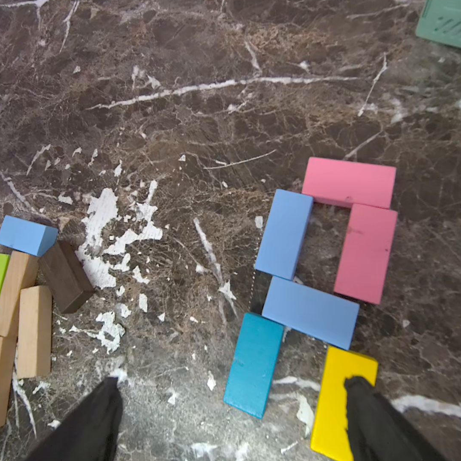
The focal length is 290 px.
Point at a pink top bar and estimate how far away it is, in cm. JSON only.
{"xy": [348, 182], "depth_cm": 20.8}
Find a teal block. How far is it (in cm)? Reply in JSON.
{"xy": [254, 364], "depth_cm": 20.2}
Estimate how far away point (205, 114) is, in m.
0.28
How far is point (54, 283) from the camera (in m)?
0.27
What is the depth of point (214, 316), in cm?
23.2
